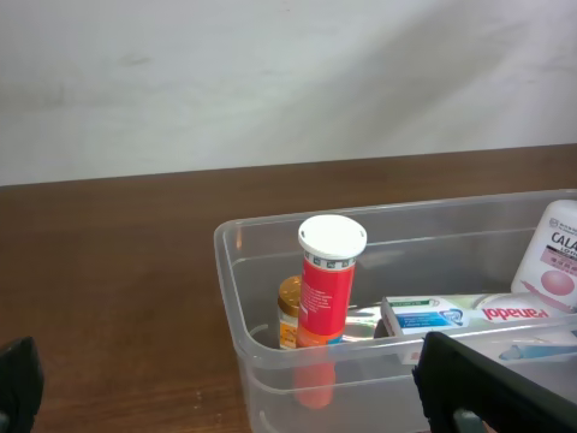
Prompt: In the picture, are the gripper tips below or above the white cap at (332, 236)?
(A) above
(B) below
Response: B

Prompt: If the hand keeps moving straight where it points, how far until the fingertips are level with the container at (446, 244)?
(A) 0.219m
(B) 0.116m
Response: A

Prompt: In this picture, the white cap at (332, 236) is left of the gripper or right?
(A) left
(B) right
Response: B

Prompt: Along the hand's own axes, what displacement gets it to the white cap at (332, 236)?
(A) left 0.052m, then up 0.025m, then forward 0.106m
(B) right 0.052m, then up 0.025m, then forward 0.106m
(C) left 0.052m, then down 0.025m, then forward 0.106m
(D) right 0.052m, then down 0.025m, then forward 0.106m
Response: D

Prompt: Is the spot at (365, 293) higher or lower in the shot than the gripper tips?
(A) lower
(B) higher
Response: B

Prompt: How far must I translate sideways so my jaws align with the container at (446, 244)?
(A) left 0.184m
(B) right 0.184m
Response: B

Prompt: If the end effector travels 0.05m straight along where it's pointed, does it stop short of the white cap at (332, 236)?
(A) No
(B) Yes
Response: B

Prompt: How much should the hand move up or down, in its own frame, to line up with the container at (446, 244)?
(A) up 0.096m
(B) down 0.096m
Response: B

